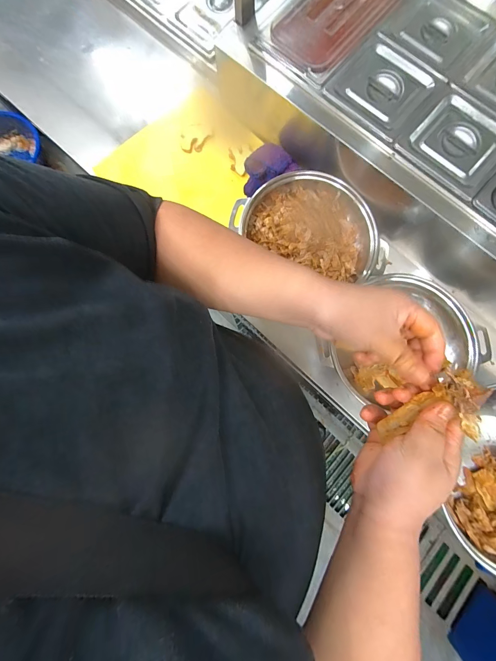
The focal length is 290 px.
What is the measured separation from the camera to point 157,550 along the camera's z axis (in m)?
0.170

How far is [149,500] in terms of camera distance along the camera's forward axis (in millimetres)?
179

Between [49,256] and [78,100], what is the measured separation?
2.864 feet

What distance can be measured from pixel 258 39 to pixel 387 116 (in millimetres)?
311

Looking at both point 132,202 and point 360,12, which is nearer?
point 132,202

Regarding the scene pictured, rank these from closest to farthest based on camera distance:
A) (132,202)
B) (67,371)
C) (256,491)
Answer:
(67,371)
(256,491)
(132,202)

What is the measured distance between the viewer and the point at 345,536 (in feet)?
0.936

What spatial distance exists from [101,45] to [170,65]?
0.182 meters

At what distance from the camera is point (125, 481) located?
0.173 m

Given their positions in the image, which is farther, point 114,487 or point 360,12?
point 360,12

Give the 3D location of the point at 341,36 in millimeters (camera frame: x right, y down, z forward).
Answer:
(190, -595, 529)

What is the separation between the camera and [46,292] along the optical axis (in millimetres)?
170

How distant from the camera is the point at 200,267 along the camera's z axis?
31.1 centimetres

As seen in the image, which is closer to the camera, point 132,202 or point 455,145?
point 132,202

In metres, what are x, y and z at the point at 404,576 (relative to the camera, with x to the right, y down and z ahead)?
(0.128, 0.196, 0.243)

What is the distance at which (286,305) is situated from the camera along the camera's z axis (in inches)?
11.93

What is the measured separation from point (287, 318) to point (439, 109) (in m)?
0.555

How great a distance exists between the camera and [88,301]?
0.603 feet

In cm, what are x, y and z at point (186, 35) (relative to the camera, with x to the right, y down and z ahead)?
(-16.1, -79.4, 72.6)

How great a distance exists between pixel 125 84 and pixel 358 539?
1207mm

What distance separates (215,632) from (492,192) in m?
0.698

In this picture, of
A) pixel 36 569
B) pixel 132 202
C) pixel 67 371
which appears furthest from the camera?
pixel 132 202

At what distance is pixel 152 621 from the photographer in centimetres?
14.4
